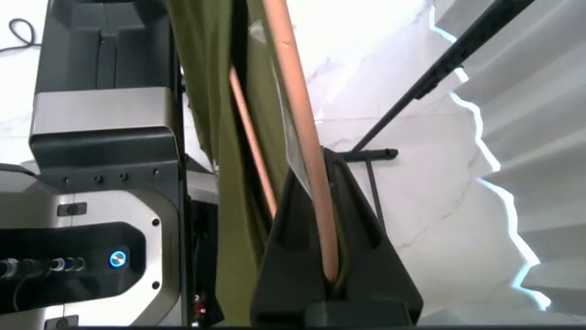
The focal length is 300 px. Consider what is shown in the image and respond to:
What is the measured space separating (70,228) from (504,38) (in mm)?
1475

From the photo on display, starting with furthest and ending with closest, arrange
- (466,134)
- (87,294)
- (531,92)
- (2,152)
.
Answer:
(466,134), (531,92), (2,152), (87,294)

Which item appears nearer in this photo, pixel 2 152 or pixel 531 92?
pixel 2 152

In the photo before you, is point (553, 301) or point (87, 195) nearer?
point (87, 195)

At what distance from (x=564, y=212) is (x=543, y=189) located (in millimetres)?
100

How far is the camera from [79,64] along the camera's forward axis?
0.332 metres

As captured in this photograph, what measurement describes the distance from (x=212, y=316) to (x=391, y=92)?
43.33 inches

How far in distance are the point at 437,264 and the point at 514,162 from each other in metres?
0.500

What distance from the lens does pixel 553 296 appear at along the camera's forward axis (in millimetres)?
1025

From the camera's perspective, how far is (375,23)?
1401mm

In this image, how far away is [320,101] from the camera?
1216 millimetres

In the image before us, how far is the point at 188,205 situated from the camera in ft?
1.149

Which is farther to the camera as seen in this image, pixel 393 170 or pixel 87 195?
pixel 393 170

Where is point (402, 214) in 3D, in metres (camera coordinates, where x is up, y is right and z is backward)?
(-0.194, 0.423, -1.130)

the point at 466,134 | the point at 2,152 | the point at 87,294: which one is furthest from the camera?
the point at 466,134

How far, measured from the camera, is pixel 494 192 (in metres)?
1.222

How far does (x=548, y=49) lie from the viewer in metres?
1.010

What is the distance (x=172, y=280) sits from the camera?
29.3 centimetres

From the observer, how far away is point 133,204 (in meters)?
0.302

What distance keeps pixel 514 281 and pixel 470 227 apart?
0.820 feet

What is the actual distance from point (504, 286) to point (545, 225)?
0.271m

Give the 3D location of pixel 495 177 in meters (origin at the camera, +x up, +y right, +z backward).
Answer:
(-0.054, 0.833, -1.197)

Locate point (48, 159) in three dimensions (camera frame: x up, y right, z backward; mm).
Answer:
(5, -262, -312)
